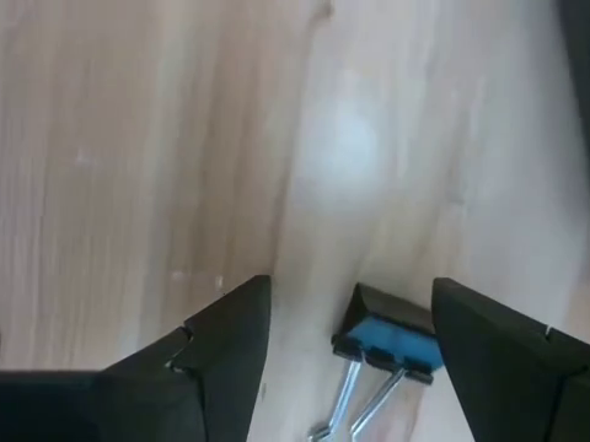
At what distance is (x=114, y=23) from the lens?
0.302ft

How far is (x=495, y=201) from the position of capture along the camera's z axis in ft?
0.369

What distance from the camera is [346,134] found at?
104 mm

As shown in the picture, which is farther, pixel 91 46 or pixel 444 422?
pixel 444 422

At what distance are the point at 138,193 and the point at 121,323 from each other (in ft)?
0.114

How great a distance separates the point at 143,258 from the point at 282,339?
0.142 ft

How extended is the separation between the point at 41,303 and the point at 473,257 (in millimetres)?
117

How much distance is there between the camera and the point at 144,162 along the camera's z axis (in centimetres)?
9.9

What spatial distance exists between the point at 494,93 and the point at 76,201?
11.2 centimetres

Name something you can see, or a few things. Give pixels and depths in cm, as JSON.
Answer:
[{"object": "small clip", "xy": [389, 348], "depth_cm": 10.7}]

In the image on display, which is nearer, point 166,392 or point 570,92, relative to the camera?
point 166,392

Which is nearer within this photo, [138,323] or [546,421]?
[546,421]

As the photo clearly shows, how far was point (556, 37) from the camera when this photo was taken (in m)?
0.107

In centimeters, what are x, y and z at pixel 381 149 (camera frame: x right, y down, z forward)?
(2.3, -1.9, 10.5)

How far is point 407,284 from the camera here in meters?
0.113

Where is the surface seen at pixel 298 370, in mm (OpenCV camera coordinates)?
(1, 43, 115)

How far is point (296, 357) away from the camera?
0.373ft

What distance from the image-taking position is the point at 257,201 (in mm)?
104
